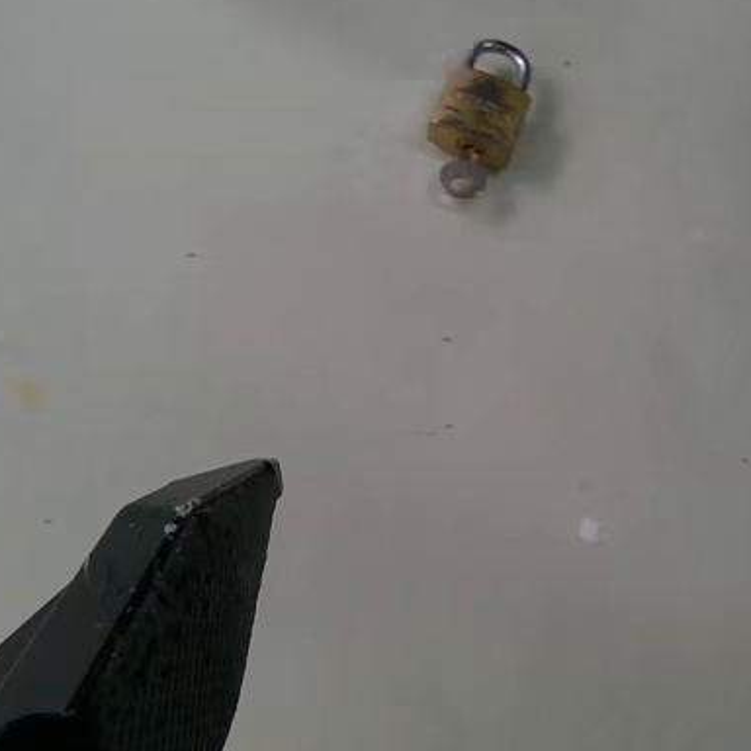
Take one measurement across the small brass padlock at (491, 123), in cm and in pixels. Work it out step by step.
Actual size ≈ 2.2 cm
Opposite edges: (441, 104), (519, 135)
Size in pixels = √((519 - 441)² + (135 - 104)²) = 84 px
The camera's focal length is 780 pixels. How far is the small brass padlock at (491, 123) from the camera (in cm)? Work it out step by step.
Depth = focal length · actual size / size in pixels = 780 · 2.2 / 84 = 20.4 cm
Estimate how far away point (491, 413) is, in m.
0.177
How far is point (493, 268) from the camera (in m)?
0.192
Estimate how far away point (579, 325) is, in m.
0.191
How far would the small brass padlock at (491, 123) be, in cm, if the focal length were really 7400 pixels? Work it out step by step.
Depth = focal length · actual size / size in pixels = 7400 · 2.2 / 84 = 193.8 cm
